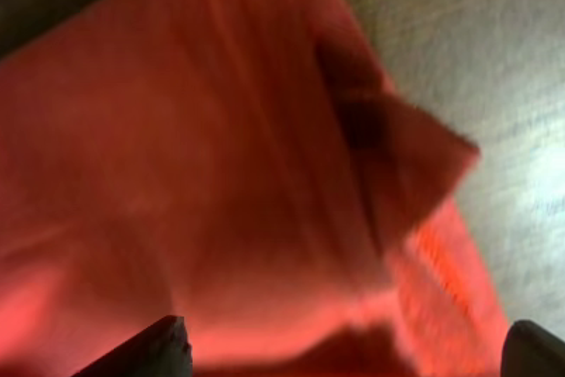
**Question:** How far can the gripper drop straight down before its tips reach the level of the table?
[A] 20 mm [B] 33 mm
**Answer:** B

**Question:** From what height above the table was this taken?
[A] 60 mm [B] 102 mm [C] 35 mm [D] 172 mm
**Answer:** B

